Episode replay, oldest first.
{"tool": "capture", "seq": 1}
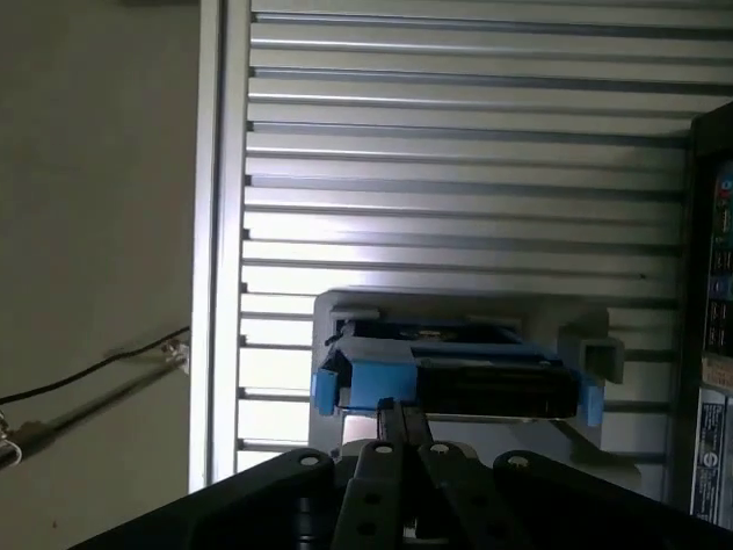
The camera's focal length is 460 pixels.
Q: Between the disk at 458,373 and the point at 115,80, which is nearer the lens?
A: the disk at 458,373
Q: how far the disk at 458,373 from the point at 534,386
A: 3.1 centimeters
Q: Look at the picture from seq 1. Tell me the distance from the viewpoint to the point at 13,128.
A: 116.5 centimeters
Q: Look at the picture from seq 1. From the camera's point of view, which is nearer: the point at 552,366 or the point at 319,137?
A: the point at 552,366
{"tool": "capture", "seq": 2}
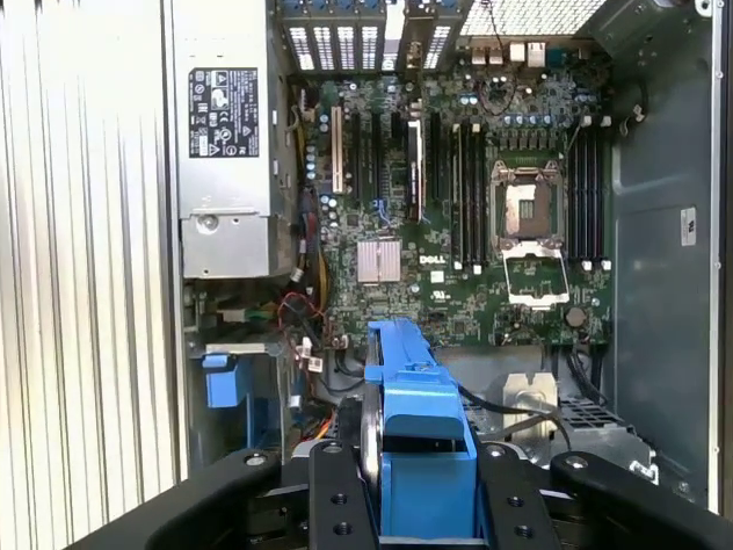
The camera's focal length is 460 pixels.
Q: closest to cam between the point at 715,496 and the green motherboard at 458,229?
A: the point at 715,496
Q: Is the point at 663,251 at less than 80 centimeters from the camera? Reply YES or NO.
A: YES
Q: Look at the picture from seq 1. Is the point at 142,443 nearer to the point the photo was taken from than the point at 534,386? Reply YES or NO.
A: NO
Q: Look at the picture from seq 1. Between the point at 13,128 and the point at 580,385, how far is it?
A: 145.6 centimeters
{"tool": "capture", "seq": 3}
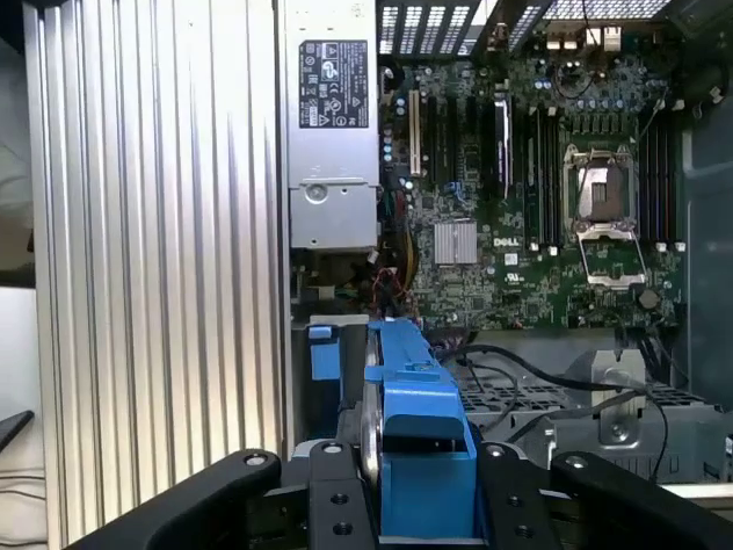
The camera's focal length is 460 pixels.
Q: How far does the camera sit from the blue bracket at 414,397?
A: 10.2 centimeters
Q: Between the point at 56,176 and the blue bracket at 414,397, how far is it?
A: 57.7 centimeters
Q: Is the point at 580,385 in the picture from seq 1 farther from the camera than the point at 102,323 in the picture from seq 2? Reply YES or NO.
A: NO
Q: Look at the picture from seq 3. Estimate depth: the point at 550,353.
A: 51.1 centimeters
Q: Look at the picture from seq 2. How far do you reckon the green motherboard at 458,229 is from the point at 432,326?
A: 10.8 centimeters
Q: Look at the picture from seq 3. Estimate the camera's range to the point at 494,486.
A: 9.1 centimeters
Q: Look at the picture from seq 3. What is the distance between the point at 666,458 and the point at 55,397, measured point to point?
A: 64.4 centimeters
